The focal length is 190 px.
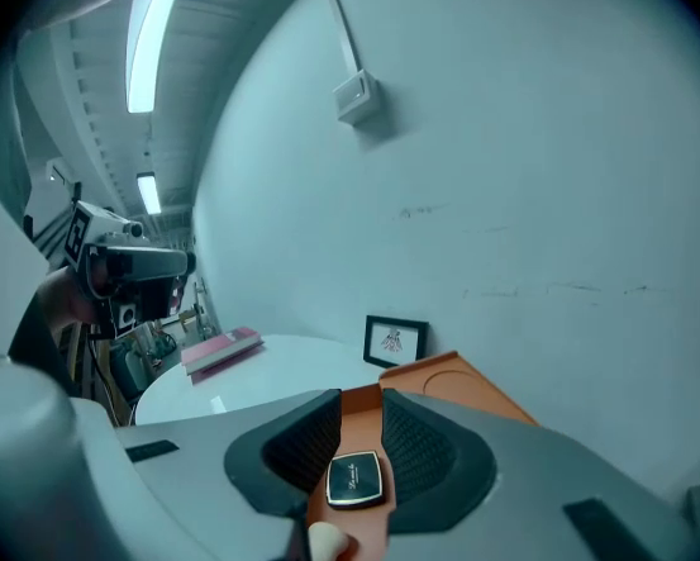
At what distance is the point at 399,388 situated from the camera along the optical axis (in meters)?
0.24

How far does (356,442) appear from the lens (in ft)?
0.73

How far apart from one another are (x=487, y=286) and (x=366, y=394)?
0.26 metres

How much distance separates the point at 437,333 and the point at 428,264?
0.14 m

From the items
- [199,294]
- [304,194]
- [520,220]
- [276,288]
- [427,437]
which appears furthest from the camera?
[199,294]

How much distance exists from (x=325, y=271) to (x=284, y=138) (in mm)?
469

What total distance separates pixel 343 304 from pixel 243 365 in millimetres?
368

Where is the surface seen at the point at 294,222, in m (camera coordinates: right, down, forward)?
(-0.178, -0.188, 0.596)

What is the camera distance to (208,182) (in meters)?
1.45

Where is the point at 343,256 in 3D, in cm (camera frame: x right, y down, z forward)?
(-1.6, -6.0, 47.8)

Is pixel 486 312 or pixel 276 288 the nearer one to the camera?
pixel 486 312

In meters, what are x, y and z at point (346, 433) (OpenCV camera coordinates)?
(-0.008, 0.235, 0.243)

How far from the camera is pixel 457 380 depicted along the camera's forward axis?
22.5cm

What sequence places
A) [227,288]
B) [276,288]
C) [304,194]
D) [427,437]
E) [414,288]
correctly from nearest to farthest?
[427,437] < [414,288] < [304,194] < [276,288] < [227,288]

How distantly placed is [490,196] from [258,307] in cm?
110.4

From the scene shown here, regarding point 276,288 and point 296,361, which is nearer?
point 296,361

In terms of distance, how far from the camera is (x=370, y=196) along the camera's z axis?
0.39 m

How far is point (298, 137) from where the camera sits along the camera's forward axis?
49.8cm

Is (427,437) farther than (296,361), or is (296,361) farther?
(296,361)

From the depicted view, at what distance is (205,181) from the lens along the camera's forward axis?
152.5 centimetres

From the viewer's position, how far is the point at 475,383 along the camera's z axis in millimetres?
209

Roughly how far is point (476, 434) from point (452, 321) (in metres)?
0.31

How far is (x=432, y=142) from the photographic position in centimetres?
27.6
